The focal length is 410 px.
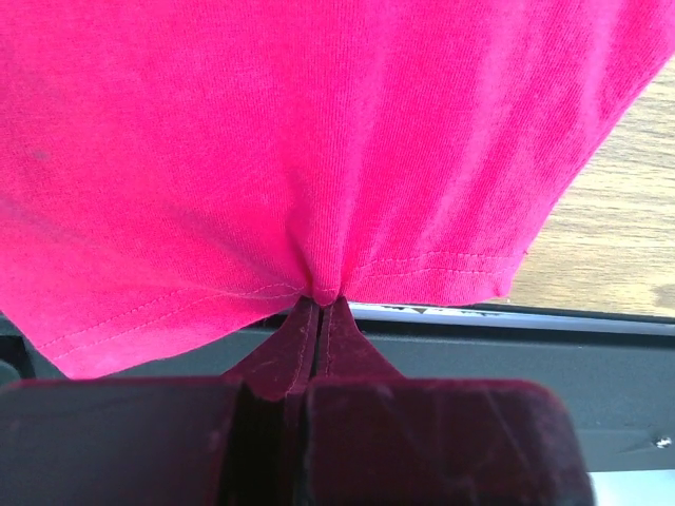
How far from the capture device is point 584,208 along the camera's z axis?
0.131 metres

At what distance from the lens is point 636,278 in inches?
6.19

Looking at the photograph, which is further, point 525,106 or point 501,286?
point 501,286

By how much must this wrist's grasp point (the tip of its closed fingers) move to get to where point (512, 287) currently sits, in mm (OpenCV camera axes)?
(69, -6, 2)

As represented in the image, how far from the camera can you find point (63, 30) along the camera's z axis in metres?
0.085

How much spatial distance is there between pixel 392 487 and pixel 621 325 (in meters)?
0.189

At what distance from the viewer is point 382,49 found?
9.2 centimetres

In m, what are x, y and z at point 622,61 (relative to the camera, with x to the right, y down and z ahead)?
(0.070, -0.049, 0.101)

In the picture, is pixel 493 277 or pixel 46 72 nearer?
pixel 46 72

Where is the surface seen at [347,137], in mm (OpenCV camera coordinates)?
(2, -30, 103)

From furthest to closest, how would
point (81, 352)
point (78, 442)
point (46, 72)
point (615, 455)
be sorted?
point (615, 455) → point (81, 352) → point (46, 72) → point (78, 442)

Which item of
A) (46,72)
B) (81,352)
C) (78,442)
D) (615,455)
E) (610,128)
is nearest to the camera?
(78,442)

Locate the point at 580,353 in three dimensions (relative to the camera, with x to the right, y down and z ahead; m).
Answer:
(0.108, 0.042, 0.183)

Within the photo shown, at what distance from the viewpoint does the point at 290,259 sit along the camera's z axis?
0.415 feet

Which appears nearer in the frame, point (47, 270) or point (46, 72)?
point (46, 72)

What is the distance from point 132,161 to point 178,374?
95 mm

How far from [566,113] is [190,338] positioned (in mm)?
133

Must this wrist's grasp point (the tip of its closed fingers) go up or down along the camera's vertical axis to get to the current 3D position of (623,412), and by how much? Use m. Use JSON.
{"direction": "down", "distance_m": 0.069}

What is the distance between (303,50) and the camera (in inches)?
3.53

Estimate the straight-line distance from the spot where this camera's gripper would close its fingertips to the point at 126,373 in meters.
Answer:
0.084

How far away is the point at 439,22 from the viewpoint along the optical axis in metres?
0.090

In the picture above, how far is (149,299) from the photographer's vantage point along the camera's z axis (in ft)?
0.433

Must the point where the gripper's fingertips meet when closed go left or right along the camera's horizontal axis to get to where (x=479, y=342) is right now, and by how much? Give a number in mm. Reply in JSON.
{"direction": "right", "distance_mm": 63}

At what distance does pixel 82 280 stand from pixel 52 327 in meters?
0.020

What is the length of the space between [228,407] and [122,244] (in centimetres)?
9.8

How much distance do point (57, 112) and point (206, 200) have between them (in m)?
0.039

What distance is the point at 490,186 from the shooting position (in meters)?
0.119
